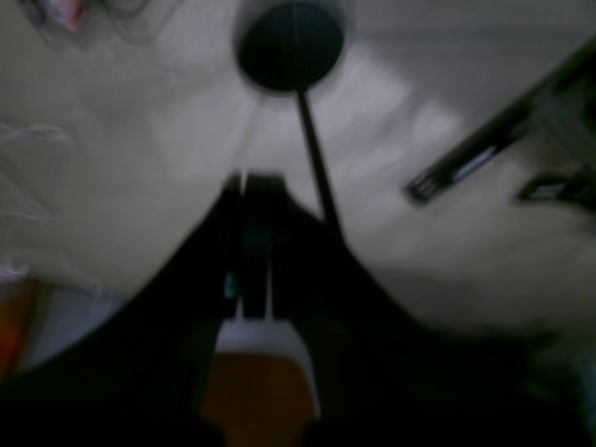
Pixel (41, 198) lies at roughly 13.0 inches from the camera.
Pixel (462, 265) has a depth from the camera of 18.0 inches.
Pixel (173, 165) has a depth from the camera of 12.3 inches.
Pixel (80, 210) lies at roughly 13.6 inches from the camera.
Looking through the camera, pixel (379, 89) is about 10.5 inches away.
